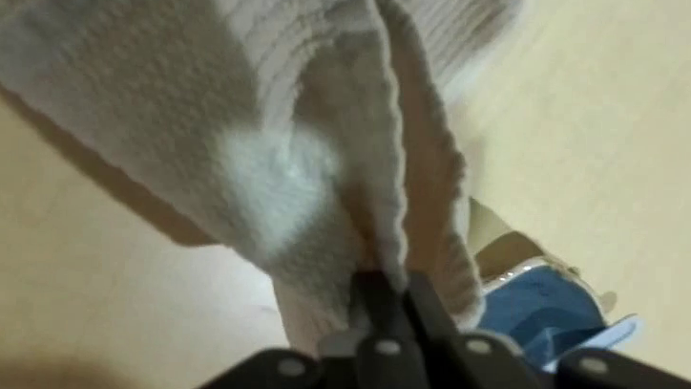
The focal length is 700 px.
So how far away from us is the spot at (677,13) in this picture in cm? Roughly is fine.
46 centimeters.

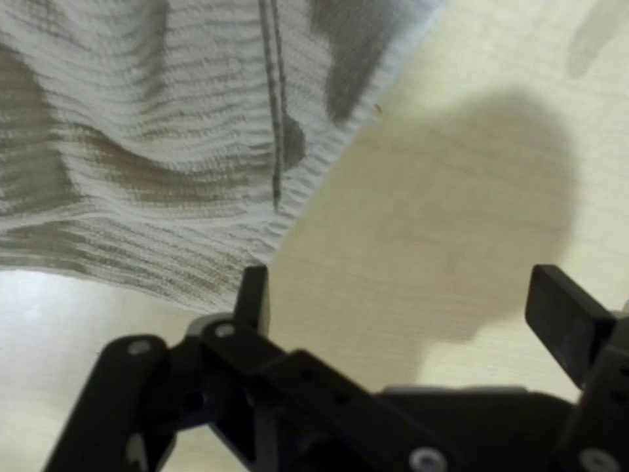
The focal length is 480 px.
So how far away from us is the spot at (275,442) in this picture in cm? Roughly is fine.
10 centimeters.

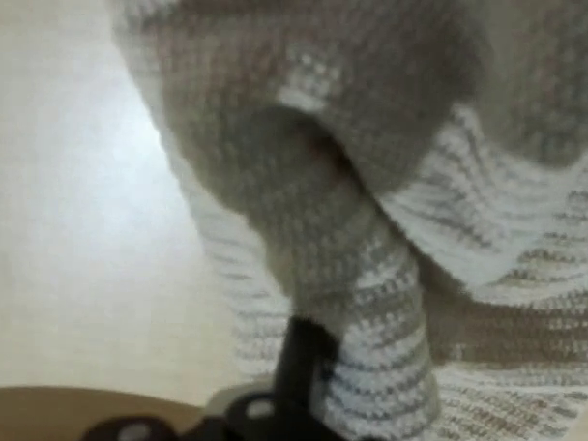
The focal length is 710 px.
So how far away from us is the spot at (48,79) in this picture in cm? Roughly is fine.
16 centimeters.

